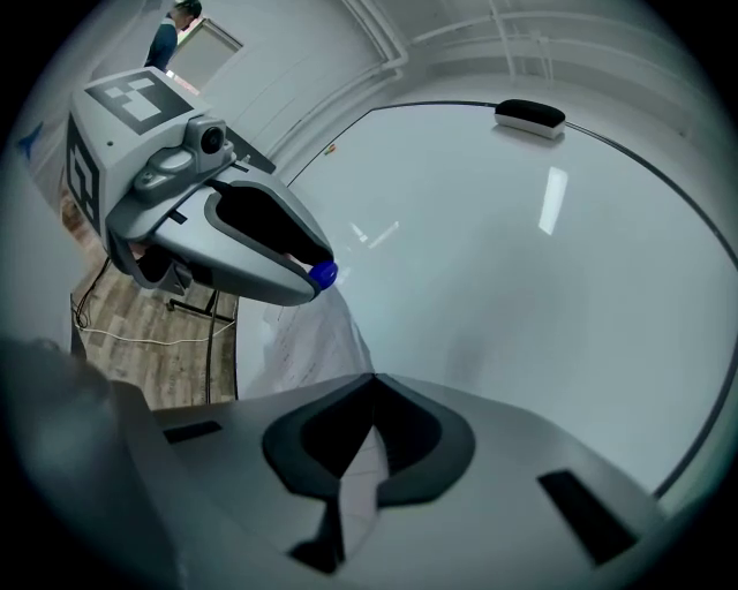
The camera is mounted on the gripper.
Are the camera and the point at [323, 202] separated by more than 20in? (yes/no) No
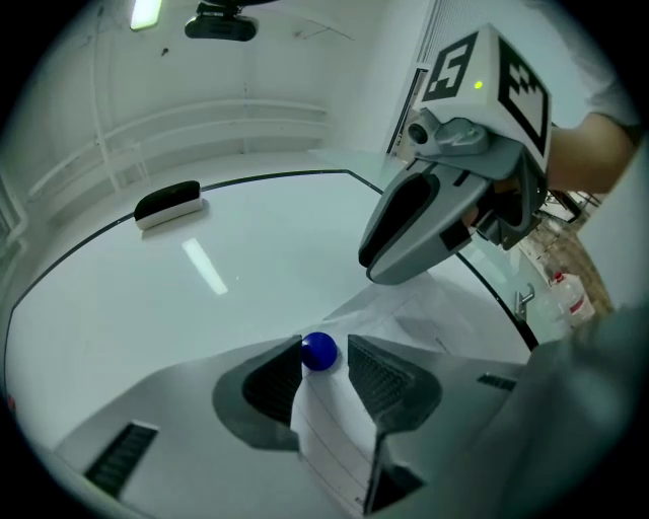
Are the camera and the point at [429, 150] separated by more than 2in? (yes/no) Yes
